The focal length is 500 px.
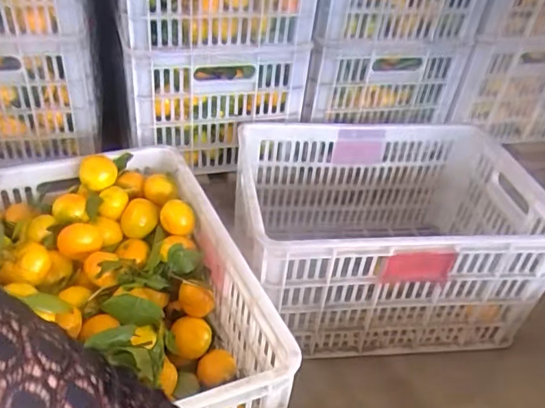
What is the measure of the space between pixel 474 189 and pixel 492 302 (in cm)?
31.5

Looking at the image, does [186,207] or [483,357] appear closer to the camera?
[186,207]

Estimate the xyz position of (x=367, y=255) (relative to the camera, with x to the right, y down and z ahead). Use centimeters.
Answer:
(13.7, 7.5, 73.7)

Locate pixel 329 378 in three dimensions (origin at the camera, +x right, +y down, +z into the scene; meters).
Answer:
(0.093, 0.288, 0.833)

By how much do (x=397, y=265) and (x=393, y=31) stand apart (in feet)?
1.771

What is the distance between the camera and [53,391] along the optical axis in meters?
0.214

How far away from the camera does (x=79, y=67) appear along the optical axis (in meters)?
0.962

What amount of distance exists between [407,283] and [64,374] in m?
0.659

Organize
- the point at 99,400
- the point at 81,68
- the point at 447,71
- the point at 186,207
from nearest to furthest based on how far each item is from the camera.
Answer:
1. the point at 99,400
2. the point at 186,207
3. the point at 81,68
4. the point at 447,71

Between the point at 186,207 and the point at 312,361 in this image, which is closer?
the point at 186,207

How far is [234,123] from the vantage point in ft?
3.269

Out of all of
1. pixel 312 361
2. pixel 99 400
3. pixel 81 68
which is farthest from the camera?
pixel 81 68

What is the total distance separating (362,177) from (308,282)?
0.392 m

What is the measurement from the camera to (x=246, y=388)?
515 mm

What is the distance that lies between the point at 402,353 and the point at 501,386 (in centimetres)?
16.5

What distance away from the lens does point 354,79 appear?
3.442 feet

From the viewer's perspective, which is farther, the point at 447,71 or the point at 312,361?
the point at 447,71

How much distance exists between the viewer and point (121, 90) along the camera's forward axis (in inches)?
47.23

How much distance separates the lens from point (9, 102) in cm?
96.0

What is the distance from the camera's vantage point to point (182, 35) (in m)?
0.888

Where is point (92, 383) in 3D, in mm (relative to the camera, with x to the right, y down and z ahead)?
(-86, 86, 235)

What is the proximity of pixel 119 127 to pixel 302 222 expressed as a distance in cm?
52.4

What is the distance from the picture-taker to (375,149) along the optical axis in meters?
1.037
